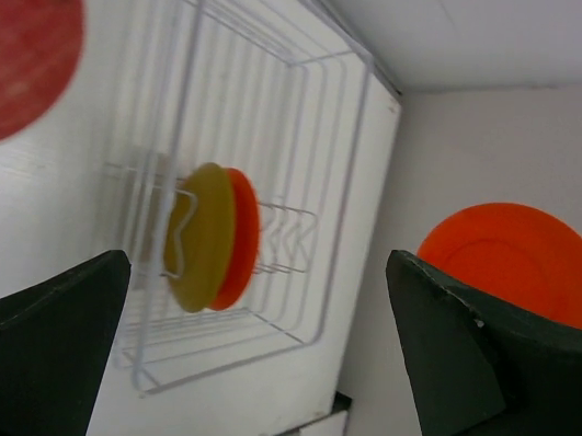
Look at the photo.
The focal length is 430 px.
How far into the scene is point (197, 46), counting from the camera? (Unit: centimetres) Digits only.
47.7

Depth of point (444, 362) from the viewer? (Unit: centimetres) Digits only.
10.4

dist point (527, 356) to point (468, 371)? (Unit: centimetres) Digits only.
2.3

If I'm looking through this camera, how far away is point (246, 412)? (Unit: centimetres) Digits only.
67.6

